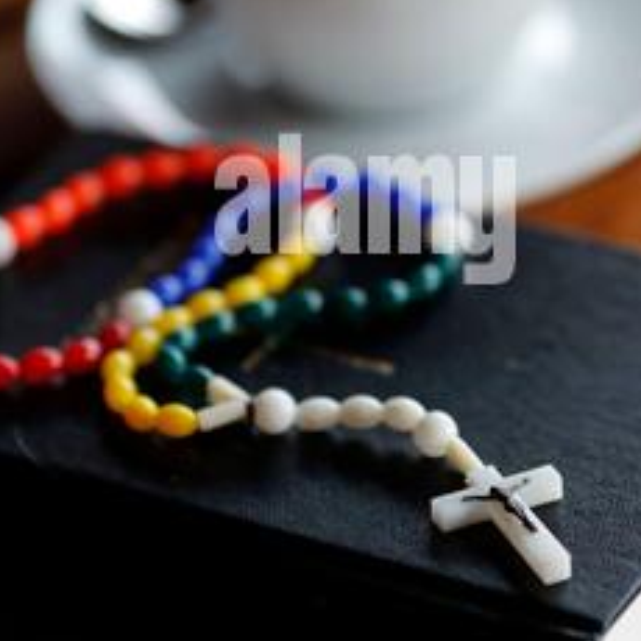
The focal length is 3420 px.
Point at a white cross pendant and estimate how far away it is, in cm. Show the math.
Pixel: (511, 514)
Edge pixels: (464, 489), (569, 553)
Span in the image = √((569 − 464)² + (553 − 489)²) = 123 px
Physical span ≈ 2.0 cm
Distance = focal length × physical span ÷ span in the image = 3420 × 2.0 ÷ 123 = 55.6 cm
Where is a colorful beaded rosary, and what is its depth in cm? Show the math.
Pixel: (330, 413)
Edge pixels: (163, 319), (558, 480)
Span in the image = √((558 − 163)² + (480 − 319)²) = 427 px
Physical span ≈ 7.2 cm
Distance = focal length × physical span ÷ span in the image = 3420 × 7.2 ÷ 427 = 57.7 cm
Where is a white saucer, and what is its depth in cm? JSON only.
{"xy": [525, 112], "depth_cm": 67.3}
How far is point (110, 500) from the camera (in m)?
0.561
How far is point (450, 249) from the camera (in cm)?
60.1
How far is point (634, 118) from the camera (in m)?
0.665
